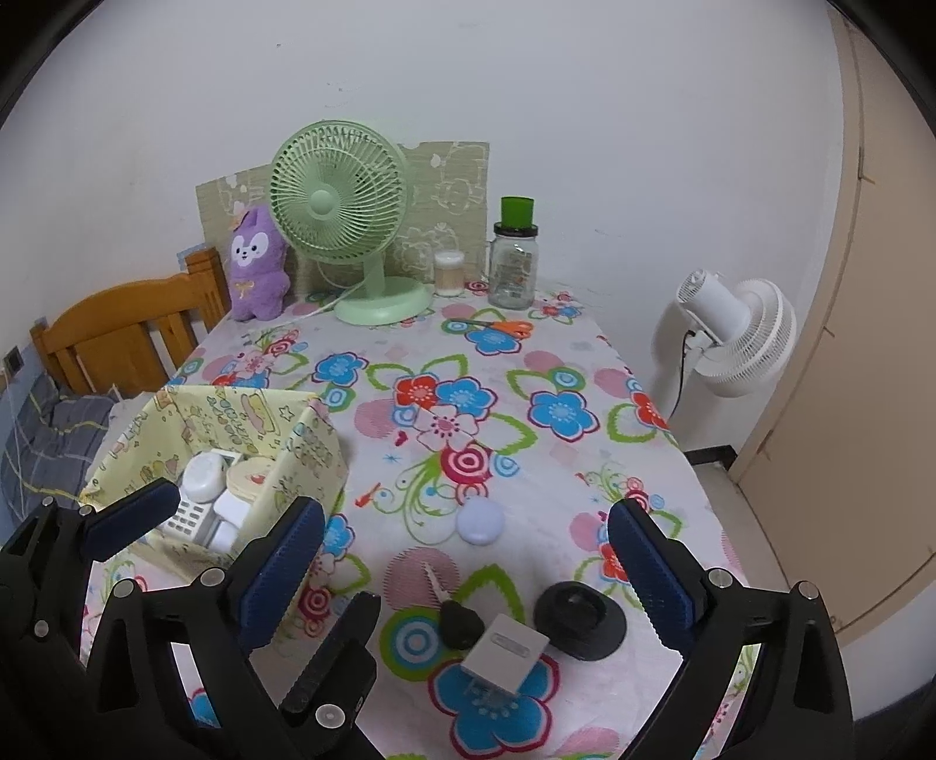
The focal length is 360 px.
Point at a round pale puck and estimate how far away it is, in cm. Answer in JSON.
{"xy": [481, 522], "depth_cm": 27.9}
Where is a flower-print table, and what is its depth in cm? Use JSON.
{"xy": [445, 373], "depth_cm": 44.8}
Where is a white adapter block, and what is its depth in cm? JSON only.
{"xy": [505, 650], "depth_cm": 18.4}
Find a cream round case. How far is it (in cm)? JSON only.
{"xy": [249, 477], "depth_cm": 25.5}
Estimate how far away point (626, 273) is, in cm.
70.4
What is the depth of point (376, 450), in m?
0.346
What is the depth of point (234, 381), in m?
0.439
